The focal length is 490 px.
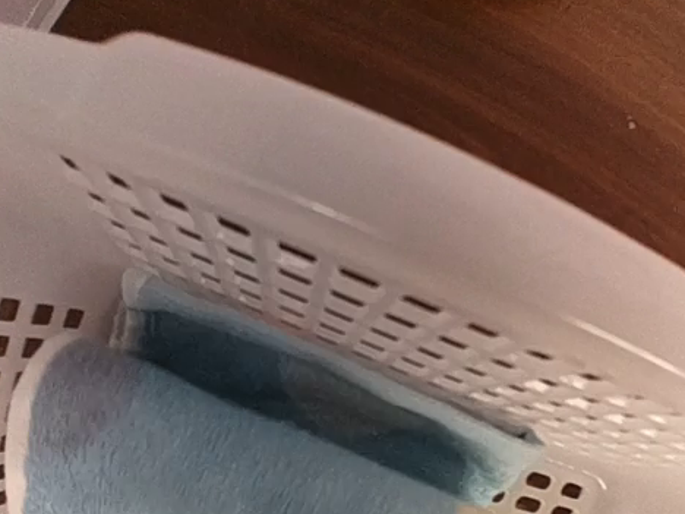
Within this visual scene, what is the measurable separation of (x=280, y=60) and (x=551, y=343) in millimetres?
143

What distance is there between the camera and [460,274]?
0.06m

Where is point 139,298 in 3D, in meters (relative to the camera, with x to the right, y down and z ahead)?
(-0.053, 0.010, 0.120)

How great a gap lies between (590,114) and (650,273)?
0.14 meters

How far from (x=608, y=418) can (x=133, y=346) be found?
12.1 cm

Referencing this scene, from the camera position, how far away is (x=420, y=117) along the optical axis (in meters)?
0.17

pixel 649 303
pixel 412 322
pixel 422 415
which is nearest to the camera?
pixel 649 303

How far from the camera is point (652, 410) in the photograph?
7.6 centimetres

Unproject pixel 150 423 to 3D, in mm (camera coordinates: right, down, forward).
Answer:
(-41, 34, 94)

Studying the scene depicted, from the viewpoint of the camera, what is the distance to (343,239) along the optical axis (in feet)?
0.21

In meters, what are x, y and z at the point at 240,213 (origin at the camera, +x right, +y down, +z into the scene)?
(-0.014, -0.006, 0.069)

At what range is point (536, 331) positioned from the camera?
0.216ft

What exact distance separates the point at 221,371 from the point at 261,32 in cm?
12.2

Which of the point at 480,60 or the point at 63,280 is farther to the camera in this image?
the point at 480,60

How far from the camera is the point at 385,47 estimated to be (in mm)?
171

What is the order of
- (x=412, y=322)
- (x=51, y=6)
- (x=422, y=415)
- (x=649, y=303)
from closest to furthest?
(x=649, y=303), (x=412, y=322), (x=422, y=415), (x=51, y=6)

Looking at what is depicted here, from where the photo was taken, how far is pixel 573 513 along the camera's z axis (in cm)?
15.1

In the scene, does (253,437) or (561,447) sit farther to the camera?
(561,447)

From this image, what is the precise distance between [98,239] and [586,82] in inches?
7.08

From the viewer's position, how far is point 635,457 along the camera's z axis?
118 millimetres

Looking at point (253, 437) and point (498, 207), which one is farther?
point (253, 437)

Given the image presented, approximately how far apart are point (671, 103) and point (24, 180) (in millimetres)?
228

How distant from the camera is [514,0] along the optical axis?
0.573ft
